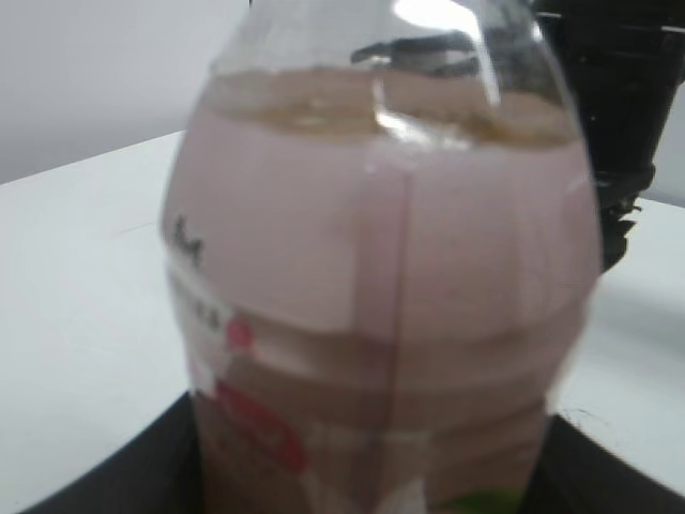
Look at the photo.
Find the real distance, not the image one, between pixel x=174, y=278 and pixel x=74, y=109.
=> ~28.7 cm
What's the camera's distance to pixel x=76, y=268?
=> ~33.1 cm
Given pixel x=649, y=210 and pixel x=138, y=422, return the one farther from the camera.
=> pixel x=649, y=210
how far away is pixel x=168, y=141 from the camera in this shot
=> ~54.0 cm
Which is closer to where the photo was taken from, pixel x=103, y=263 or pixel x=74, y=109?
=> pixel x=103, y=263
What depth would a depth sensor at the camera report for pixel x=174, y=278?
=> ~33.0 cm
